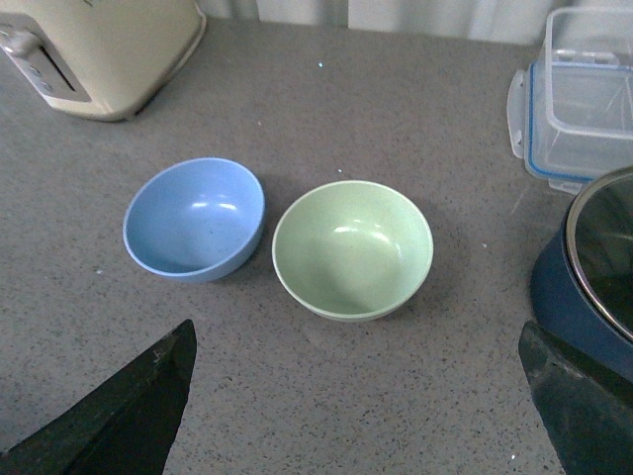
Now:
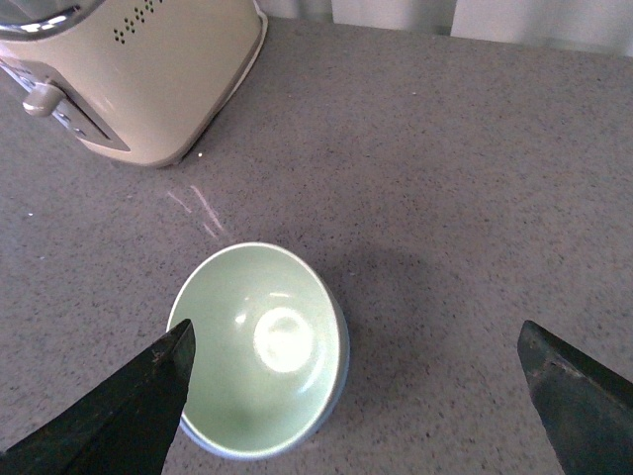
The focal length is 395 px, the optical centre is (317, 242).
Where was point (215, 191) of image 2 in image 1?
[163, 136]
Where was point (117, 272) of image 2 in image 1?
[79, 197]
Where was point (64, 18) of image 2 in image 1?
out of view
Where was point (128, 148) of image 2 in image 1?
[89, 99]
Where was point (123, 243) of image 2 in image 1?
[84, 177]
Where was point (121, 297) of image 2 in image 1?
[83, 213]
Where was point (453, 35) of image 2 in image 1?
[349, 27]
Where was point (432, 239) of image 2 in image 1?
[332, 155]
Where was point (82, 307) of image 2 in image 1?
[47, 224]
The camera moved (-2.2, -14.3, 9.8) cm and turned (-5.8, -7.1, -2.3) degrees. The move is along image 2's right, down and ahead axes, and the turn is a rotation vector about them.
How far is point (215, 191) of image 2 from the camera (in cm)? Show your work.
In image 1: (163, 136)
Lens distortion: small
Without the rotation = (163, 136) rotated by (5.8, 7.1, 2.3) degrees = (218, 92)
Parallax in y = 92 − 191 = -99 px
Pixels from centre = 92 − 242 = -150 px
Depth = (focal length × move down − pixels from centre × move ahead) / parallax = (395 × (-14.3) − (-150) × 9.8) / (-99) = (-5648.5 − (-1470)) / (-99) = -4178.5 / (-99) = 42.2 cm
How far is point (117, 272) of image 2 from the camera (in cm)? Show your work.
In image 1: (79, 197)
Lens distortion: small
Without the rotation = (79, 197) rotated by (5.8, 7.1, 2.3) degrees = (141, 152)
Parallax in y = 152 − 272 = -120 px
Pixels from centre = 152 − 242 = -90 px
Depth = (focal length × move down − pixels from centre × move ahead) / parallax = (395 × (-14.3) − (-90) × 9.8) / (-120) = (-5648.5 − (-882)) / (-120) = -4766.5 / (-120) = 39.7 cm
